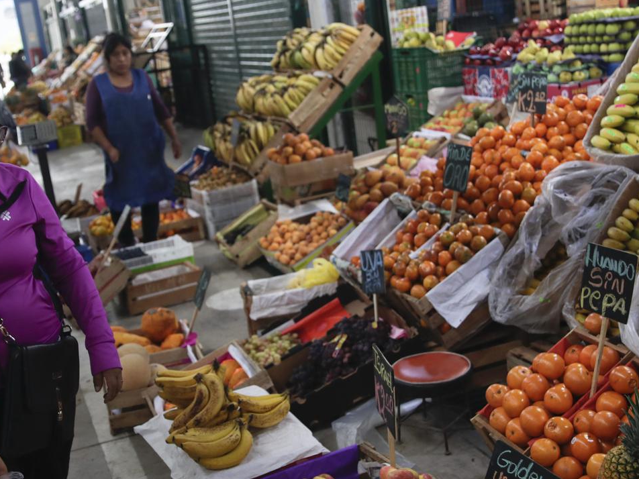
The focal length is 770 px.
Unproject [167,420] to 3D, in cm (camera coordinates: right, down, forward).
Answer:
(-60, 71, 300)

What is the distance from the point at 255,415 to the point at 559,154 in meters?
2.41

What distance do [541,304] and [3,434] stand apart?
7.40 feet

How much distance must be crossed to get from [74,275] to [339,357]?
1601 mm

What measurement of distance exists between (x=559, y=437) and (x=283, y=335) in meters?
1.75

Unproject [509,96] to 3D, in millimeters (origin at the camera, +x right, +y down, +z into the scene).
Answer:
(1312, -995, 5447)

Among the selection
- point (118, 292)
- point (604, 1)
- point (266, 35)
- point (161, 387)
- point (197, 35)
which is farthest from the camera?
point (197, 35)

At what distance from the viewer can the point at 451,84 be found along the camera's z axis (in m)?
7.34

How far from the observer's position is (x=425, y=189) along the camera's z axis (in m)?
4.68

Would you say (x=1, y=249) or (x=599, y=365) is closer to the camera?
(x=1, y=249)

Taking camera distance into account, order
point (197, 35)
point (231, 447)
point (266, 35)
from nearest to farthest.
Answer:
point (231, 447)
point (266, 35)
point (197, 35)

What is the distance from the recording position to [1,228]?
2.04m

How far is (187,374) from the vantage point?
10.4 ft

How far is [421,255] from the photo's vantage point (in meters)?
3.94

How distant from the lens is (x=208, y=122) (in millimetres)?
14098

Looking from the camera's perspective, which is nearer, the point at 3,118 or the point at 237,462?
the point at 237,462

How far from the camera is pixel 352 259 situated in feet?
13.8

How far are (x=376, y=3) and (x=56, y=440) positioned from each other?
22.2 ft

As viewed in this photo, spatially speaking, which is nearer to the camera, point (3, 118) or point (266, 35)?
point (3, 118)

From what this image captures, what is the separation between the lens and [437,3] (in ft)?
29.9

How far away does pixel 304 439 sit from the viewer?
2.71 meters

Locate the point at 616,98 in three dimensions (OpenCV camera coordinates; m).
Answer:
(1.44, -0.69, 3.84)

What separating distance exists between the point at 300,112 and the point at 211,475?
4634mm
